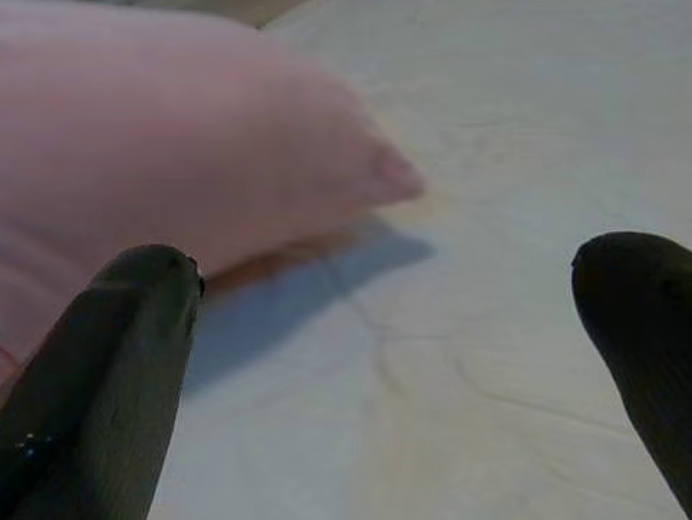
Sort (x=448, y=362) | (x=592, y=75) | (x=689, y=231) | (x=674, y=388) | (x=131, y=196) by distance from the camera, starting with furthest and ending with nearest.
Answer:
(x=592, y=75)
(x=689, y=231)
(x=448, y=362)
(x=131, y=196)
(x=674, y=388)

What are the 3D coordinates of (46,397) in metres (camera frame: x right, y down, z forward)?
(-0.031, 0.014, 0.062)

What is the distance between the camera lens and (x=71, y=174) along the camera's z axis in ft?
0.791

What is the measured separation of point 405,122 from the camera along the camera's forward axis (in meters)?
0.547

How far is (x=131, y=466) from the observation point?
0.239 ft

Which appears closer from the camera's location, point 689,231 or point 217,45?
point 217,45

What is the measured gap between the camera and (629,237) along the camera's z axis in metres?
0.093

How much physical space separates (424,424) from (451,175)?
23.4cm

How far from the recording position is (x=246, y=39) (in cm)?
29.2

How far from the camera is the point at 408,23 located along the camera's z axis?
82.3cm

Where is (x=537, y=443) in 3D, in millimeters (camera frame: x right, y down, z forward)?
(82, 79, 255)

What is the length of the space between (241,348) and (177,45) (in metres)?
0.165

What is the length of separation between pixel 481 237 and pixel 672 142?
19.1 cm

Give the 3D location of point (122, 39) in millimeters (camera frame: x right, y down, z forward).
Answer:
(-102, -100, 260)

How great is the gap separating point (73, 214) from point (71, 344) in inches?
7.79

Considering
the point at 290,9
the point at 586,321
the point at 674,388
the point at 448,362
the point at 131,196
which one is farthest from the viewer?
the point at 290,9

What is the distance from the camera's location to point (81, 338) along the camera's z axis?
0.070m

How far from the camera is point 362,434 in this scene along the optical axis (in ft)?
0.896

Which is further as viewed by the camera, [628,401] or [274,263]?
[274,263]

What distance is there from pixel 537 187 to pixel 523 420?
8.20 inches

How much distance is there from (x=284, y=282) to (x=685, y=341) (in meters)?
0.311

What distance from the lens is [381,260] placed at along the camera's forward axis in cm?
37.8
